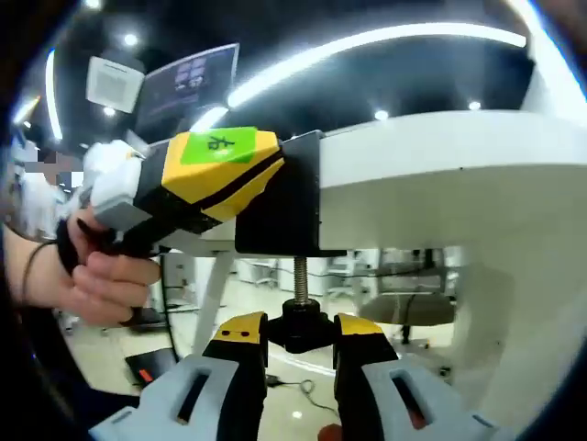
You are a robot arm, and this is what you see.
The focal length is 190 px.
depth from camera for the surface at (347, 112)
2712 mm.
How far is the surface at (348, 327) from where the picture was taken?
83 mm.
Guess how far the surface at (430, 205) is from the lens.
81 mm.
